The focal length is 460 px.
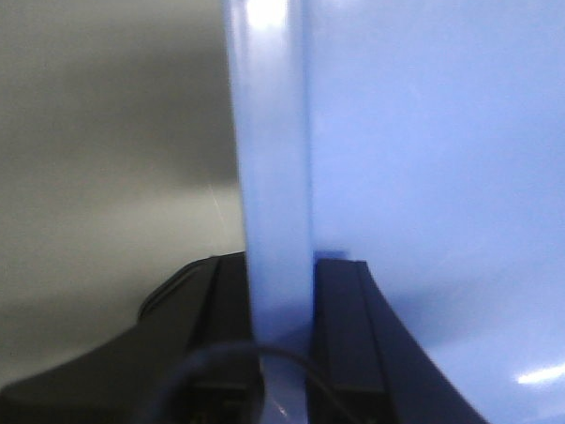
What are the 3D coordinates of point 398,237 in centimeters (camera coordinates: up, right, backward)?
(-0.7, 3.1, -12.6)

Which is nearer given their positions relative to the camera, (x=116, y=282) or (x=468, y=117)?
(x=468, y=117)

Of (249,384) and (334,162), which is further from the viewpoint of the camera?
(334,162)

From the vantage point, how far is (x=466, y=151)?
0.398 ft

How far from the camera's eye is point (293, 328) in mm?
90

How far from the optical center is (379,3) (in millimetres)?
106

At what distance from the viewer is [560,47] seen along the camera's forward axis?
0.387 ft

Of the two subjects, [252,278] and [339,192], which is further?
[339,192]

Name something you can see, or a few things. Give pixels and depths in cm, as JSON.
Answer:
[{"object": "blue tray", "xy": [438, 157], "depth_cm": 12.1}]

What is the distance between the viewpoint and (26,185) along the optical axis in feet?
3.02

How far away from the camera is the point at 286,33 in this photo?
0.07m

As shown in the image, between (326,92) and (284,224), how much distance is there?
4.7cm

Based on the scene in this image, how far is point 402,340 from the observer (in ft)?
0.26

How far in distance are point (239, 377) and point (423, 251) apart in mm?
74

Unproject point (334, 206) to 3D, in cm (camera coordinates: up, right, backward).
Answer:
(0.1, 1.4, -12.2)

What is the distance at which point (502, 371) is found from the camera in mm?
153
